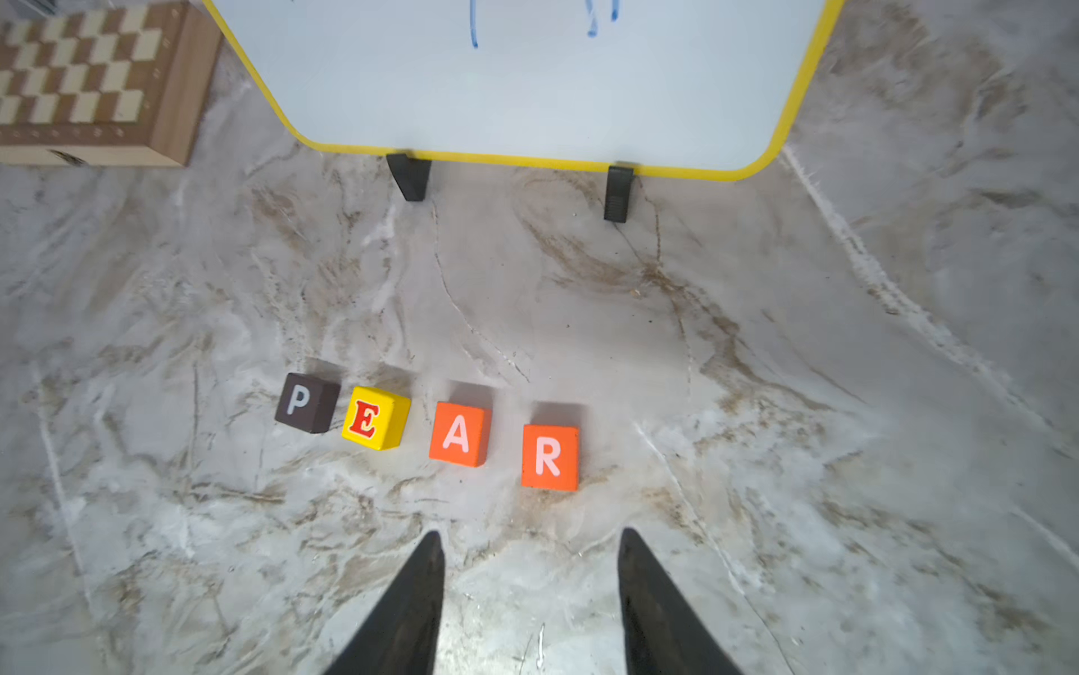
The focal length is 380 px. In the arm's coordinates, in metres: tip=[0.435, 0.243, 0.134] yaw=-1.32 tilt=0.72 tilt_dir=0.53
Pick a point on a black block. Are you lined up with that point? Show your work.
Black block: pixel (305, 406)
Going straight down, the gripper lands at: (583, 485)
Offset right in the picture ≈ -0.170 m
Offset up in the picture ≈ 0.039 m
Picture right, in the arm's axes = (cos(yaw), sin(yaw)) = (cos(-1.32), sin(-1.32)) = (0.248, -0.969)
Picture up, in the arm's axes = (-sin(yaw), cos(yaw)) = (0.969, 0.248)
Move = offset right × picture right + offset up × picture up = -0.170 × (0.248, -0.969) + 0.039 × (0.969, 0.248) = (-0.004, 0.174) m
Goal = tip + move = (0.435, 0.243) + (-0.004, 0.174) = (0.431, 0.417) m
Distance to move = √((-0.004)² + 0.174²) = 0.174 m
Lined up (within 0.02 m)? 0.174 ≥ 0.02, so no
